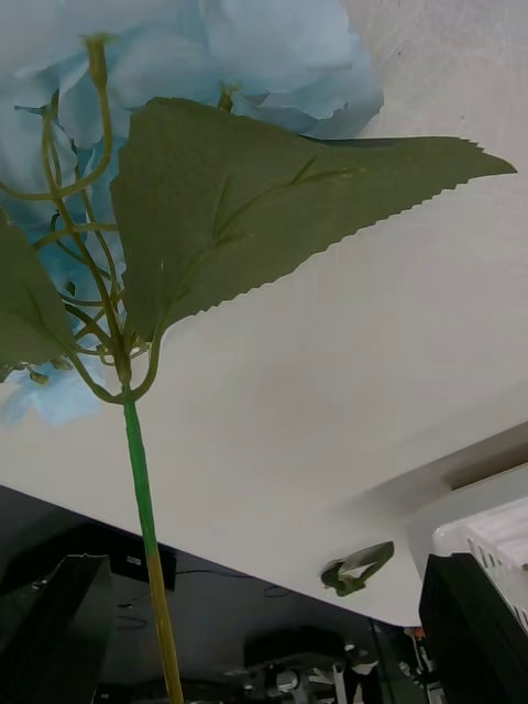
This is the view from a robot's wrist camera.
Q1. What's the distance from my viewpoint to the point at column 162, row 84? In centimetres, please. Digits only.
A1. 12.0

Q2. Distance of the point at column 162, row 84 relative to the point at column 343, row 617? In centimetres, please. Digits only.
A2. 385.9

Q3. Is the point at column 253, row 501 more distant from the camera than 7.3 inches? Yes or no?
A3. Yes

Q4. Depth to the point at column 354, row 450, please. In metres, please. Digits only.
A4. 0.304

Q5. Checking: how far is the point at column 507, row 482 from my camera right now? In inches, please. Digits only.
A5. 11.4

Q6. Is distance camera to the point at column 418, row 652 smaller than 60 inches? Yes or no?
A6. Yes

